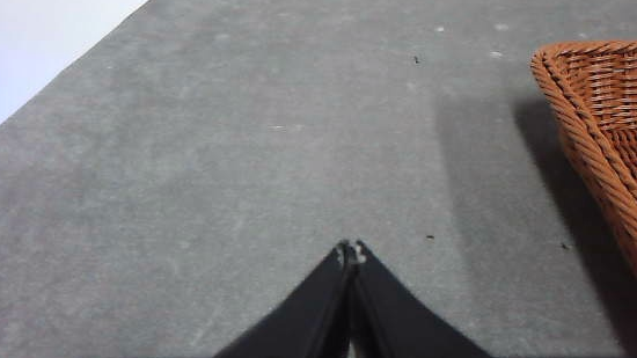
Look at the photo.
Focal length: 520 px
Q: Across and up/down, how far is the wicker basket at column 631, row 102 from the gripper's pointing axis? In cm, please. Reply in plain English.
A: It's 19.6cm to the right and 2.6cm down in the gripper's frame.
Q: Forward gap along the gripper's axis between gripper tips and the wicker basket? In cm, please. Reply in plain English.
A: Something like 25.4cm.
